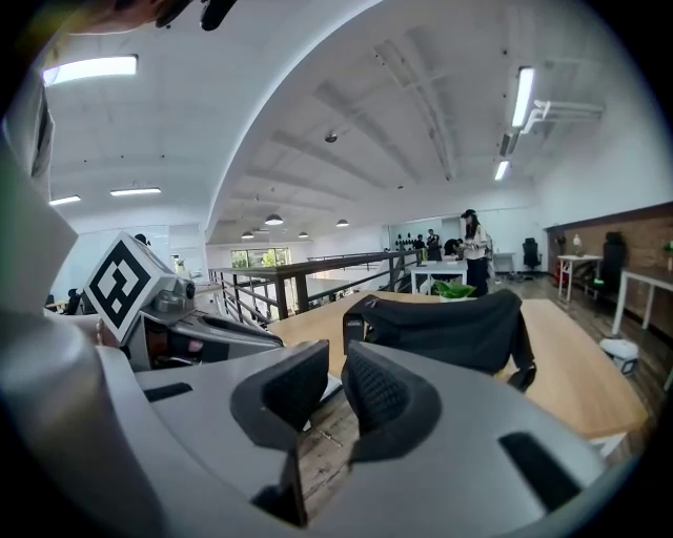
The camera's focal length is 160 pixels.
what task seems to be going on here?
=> a gripper seems to be about to handle the black fabric item on the wooden table.
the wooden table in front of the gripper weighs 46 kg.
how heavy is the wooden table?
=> 46 kg
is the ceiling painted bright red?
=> no, the ceiling is white.
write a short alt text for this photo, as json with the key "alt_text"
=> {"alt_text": "fisheye view from a gripper over a wooden table with a black fabric item on it, in a bright open room with a railing"}
Tell me the distance from the viewpoint to pixel (x=421, y=177).
=> Pixel (x=421, y=177) sits about 484cm away.
Tell me how far it is between pixel (x=455, y=171) and the point at (x=441, y=326).
=> approx 591cm
distance from camera to the point at (x=441, y=326)?
=> I'd say 33cm.
Range to pixel (x=426, y=173)?
=> That's 458cm.
